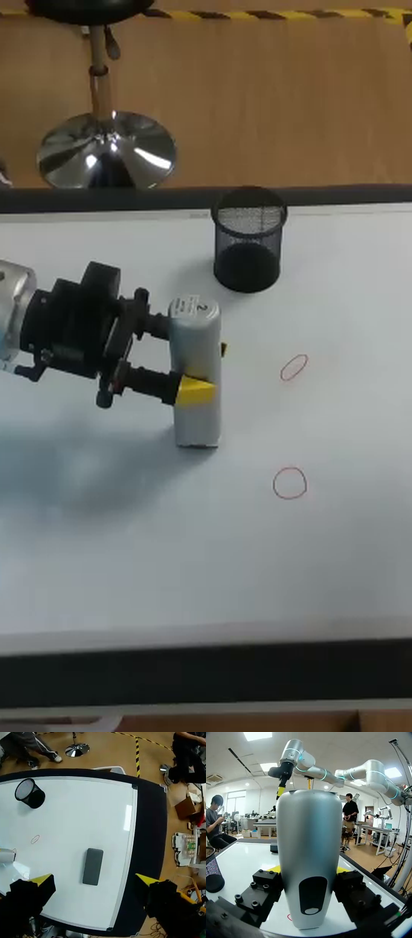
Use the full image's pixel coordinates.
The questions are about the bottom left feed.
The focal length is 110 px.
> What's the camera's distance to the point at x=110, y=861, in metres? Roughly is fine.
0.36 m.
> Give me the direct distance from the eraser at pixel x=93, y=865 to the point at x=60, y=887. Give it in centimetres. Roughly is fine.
15 cm.
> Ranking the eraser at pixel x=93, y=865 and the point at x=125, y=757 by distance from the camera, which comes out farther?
The point at x=125, y=757.
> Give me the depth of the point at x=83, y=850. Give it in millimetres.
359 mm.
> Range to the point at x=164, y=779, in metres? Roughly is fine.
1.30 m.
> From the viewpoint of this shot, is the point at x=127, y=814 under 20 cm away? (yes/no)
No.
